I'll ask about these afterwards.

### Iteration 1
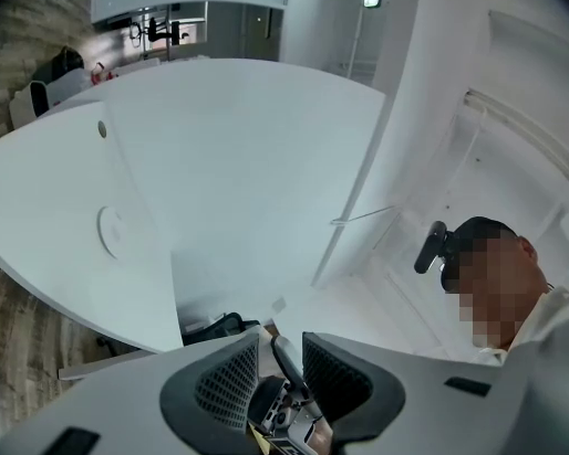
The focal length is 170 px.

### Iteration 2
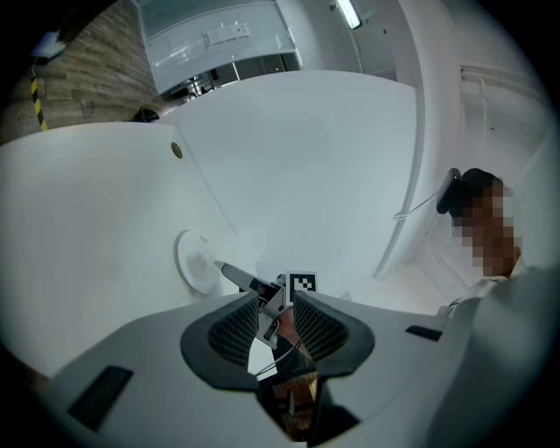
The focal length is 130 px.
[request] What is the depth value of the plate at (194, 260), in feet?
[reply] Depth: 1 ft.
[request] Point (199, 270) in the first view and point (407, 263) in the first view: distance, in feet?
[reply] About 9 ft apart.
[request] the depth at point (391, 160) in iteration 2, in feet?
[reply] Around 2 ft.
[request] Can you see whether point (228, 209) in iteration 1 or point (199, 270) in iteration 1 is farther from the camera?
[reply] Point (199, 270) in iteration 1 is the farther one.
